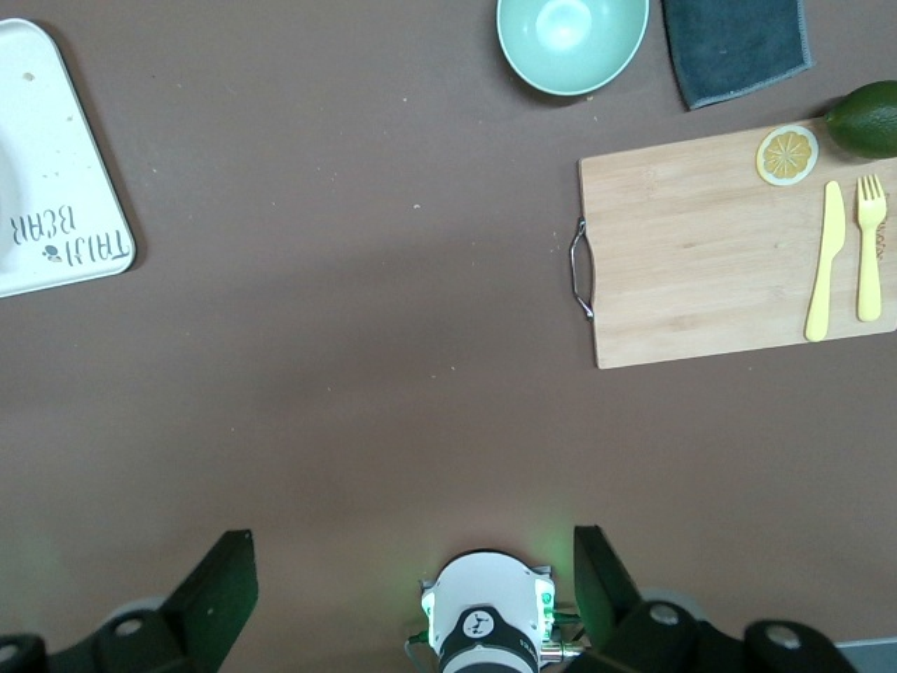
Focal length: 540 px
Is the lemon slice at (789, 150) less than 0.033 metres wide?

no

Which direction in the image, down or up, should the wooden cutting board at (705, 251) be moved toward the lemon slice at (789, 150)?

up

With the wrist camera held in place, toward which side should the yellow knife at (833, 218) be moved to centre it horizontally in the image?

left

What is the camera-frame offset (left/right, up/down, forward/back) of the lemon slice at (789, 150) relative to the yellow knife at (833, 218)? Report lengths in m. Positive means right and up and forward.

(-0.058, +0.063, -0.020)

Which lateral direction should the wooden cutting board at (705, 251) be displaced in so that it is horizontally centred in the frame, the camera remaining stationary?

left

